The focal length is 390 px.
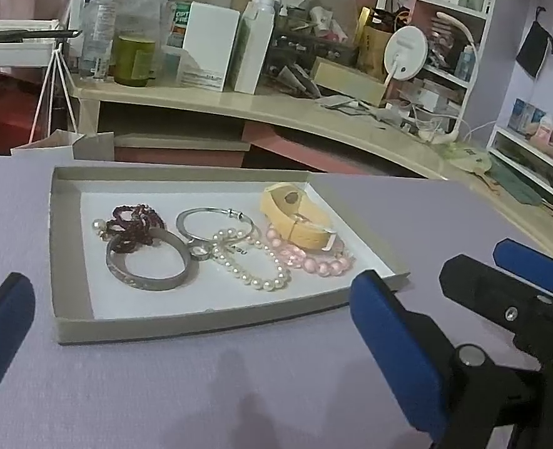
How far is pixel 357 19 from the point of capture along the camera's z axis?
1170 mm

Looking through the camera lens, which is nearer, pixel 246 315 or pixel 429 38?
pixel 246 315

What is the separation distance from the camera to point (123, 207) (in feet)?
1.106

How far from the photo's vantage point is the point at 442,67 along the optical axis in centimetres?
98.1

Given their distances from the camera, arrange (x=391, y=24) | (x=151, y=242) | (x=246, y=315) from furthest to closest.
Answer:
(x=391, y=24)
(x=151, y=242)
(x=246, y=315)

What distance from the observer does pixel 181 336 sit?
247 mm

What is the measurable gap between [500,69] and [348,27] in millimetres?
528

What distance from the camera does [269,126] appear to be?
0.827 metres

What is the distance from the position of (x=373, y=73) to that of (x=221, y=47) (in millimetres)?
578

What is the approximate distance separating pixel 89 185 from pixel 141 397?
226 millimetres

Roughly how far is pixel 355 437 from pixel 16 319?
0.703 feet

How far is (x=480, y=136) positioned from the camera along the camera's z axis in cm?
95.9

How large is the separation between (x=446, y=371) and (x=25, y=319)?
10.8 centimetres

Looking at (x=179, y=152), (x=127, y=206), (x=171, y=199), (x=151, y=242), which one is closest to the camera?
(x=151, y=242)

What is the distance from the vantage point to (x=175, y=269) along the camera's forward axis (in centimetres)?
30.0

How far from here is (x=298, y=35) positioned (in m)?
1.030

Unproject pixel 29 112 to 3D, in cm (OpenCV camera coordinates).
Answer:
(-46.3, -20.6, 59.7)

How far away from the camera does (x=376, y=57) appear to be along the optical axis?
3.651 ft

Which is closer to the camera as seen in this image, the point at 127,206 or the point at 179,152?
the point at 127,206

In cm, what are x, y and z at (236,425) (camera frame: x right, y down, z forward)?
(-1.7, 12.0, 20.6)

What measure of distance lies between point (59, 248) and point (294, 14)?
0.983 metres

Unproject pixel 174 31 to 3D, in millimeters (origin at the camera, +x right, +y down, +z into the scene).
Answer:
(-208, -414, 730)
